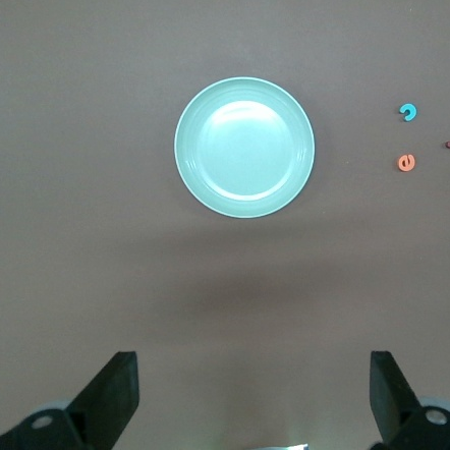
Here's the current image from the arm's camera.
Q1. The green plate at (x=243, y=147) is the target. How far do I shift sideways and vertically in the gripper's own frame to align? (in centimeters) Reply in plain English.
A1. In gripper coordinates, pointing the fingers straight at the green plate at (x=243, y=147) calls for a shift of 4 centimeters to the left and 12 centimeters up.

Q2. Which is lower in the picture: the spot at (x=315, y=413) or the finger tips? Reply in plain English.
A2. In the picture, the spot at (x=315, y=413) appears lower than the finger tips.

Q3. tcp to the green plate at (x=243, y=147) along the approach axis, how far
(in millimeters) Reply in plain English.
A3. Counting only the direction the gripper points, the green plate at (x=243, y=147) is ahead of the jaw tips by 427 millimeters.

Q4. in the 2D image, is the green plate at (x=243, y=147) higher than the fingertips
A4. Yes.

